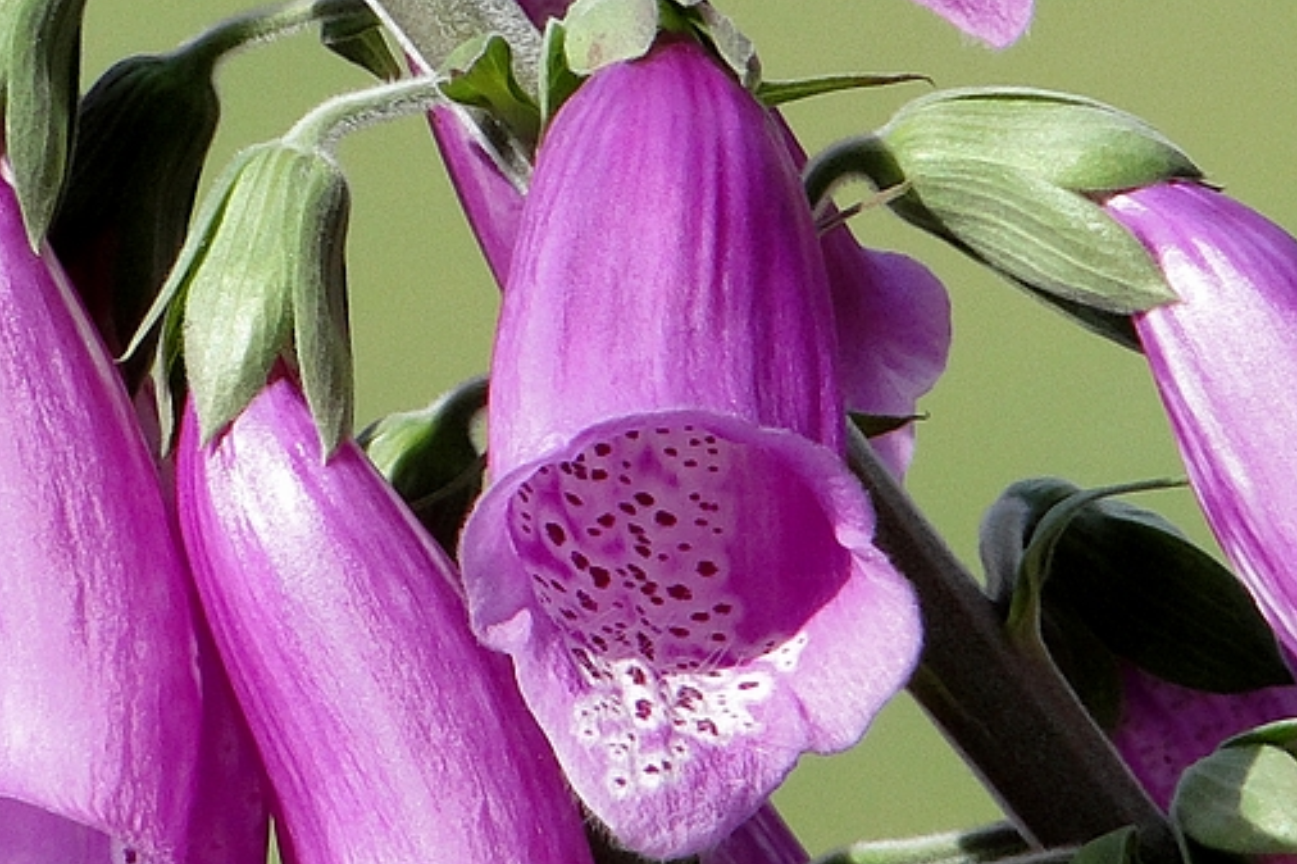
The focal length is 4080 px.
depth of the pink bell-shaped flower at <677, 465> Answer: approx. 19.4 centimeters
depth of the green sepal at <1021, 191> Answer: approx. 19.7 centimeters
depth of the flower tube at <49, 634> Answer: approx. 19.6 centimeters
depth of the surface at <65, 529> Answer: approx. 19.8 centimeters
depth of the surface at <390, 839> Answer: approx. 19.7 centimeters
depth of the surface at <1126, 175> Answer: approx. 19.8 centimeters
